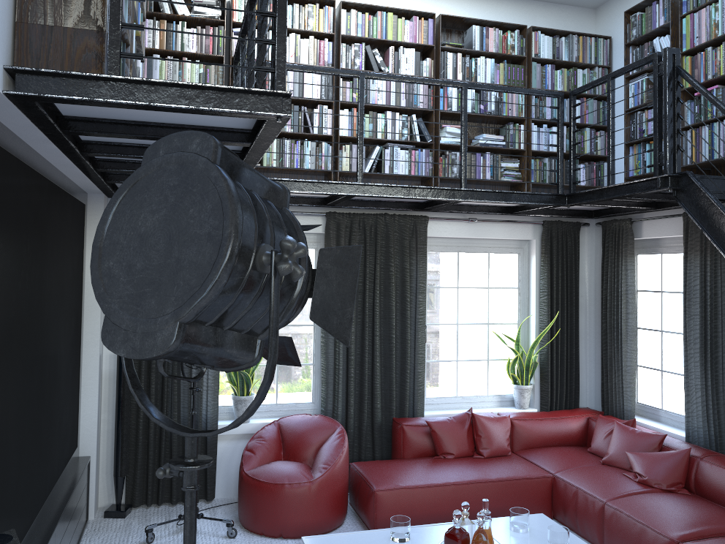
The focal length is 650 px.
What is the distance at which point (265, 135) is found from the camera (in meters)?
2.68

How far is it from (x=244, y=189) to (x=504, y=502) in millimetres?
4415

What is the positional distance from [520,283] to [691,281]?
1615 mm

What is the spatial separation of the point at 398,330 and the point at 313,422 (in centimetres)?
111

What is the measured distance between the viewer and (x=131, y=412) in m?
5.13

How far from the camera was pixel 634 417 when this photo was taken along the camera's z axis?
5731 millimetres

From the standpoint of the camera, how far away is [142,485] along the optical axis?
5140 mm

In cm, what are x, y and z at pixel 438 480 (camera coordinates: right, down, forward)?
(56, 153, 481)

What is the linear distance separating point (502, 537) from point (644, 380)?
2576 mm

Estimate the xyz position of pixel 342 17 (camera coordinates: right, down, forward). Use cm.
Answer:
(-17, -215, 538)

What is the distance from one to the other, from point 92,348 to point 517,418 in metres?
3.56

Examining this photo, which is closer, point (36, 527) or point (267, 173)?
point (36, 527)

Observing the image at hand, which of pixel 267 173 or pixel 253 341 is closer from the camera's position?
pixel 253 341

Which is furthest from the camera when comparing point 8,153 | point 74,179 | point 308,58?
point 308,58

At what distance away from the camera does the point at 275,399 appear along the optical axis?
5.65 m

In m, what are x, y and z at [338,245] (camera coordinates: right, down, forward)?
(-0.21, -0.23, 5.55)

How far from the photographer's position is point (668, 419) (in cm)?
558

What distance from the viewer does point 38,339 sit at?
3.33 metres

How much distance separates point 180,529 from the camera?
15.6ft

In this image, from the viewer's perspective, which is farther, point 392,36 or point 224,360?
point 392,36

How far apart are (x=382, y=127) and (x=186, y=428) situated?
463 centimetres

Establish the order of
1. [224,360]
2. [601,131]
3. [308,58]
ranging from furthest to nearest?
[601,131], [308,58], [224,360]

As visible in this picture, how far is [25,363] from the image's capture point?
306 centimetres
